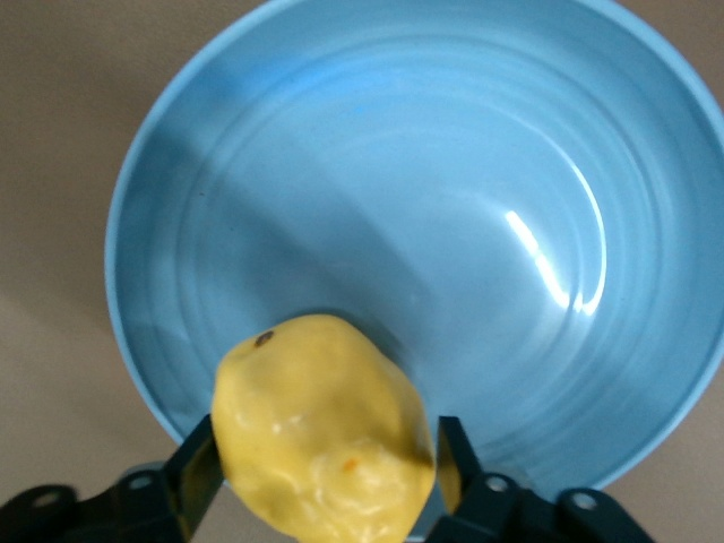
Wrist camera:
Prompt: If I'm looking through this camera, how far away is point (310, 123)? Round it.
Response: 0.14 m

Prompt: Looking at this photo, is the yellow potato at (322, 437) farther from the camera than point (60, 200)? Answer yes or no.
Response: no

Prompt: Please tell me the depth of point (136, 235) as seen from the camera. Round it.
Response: 0.14 m

